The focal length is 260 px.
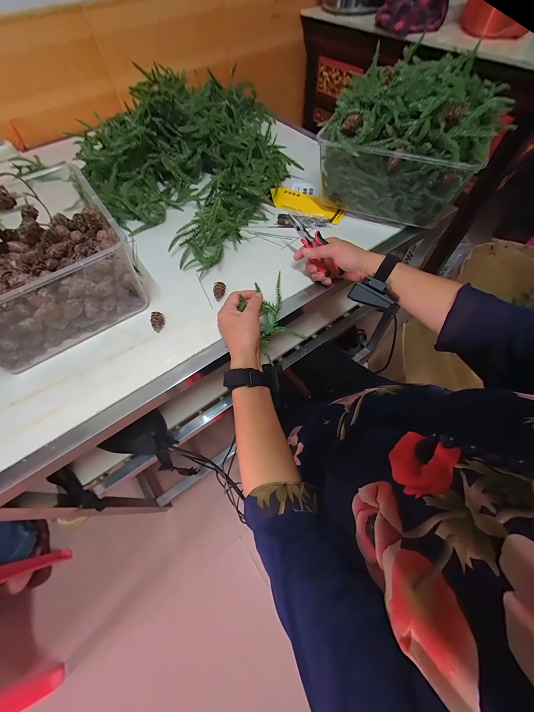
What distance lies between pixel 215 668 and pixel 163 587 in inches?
12.23

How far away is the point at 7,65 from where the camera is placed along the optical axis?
0.71 meters

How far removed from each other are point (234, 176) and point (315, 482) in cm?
64.1

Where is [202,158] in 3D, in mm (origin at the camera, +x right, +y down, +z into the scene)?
(-163, -502, 667)

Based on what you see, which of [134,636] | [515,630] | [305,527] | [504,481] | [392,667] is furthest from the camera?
[134,636]

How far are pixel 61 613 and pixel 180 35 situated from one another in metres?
1.95

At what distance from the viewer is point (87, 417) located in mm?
399

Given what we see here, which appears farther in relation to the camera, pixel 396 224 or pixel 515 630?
pixel 396 224

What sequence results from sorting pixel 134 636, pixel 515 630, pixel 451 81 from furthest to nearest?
pixel 134 636 > pixel 451 81 > pixel 515 630

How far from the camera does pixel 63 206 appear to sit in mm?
667

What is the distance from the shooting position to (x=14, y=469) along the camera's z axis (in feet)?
1.20

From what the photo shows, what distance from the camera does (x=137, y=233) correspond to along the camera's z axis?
1.979 ft

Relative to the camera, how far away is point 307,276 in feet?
1.73

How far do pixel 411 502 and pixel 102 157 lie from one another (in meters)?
0.90

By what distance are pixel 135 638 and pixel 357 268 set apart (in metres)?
1.38

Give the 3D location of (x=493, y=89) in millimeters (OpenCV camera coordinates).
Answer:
(412, -485, 478)

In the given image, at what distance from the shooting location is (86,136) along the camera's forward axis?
71.0 cm

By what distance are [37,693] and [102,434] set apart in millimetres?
985

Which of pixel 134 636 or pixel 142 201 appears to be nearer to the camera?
pixel 142 201

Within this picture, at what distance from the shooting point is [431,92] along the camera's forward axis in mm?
421

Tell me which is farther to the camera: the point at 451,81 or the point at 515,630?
the point at 451,81

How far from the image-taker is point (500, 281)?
1.01 metres

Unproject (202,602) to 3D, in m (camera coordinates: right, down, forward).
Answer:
(-0.253, 0.970, 1.033)
